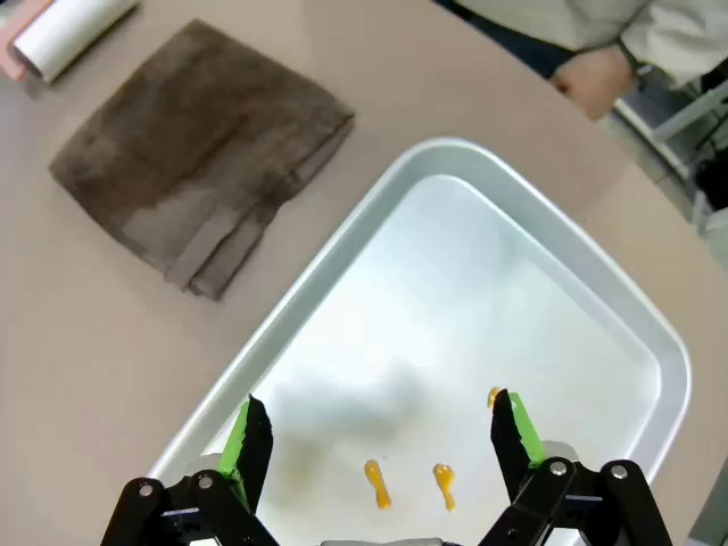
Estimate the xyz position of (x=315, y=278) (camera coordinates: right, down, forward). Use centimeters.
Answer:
(-2.7, -0.2, 22.9)

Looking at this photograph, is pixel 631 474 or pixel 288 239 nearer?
pixel 631 474

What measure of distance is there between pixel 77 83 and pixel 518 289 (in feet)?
1.24

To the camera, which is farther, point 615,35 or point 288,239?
point 615,35

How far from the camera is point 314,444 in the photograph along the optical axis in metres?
0.23

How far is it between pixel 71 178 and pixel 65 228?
0.115ft

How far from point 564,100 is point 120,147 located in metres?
0.36

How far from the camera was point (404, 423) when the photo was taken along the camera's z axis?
24.4 centimetres

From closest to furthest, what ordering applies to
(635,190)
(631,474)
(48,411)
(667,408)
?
(631,474)
(48,411)
(667,408)
(635,190)

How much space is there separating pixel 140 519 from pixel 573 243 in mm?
290

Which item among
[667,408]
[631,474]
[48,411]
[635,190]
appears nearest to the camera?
[631,474]

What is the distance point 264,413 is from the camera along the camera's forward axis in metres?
0.14

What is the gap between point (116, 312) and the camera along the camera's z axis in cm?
23.2

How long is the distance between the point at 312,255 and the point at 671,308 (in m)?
0.30

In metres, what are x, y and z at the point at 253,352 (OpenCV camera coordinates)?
(-0.059, 0.037, 0.215)

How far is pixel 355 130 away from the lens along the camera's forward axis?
27.5 cm

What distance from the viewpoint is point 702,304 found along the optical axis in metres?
0.30

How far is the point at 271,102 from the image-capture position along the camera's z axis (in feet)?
0.85

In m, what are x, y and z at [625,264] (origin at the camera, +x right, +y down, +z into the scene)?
(0.212, -0.014, 0.290)

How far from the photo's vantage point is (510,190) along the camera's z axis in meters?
0.27

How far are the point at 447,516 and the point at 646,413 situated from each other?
0.593ft

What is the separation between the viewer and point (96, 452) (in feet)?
0.70

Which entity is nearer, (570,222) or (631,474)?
(631,474)
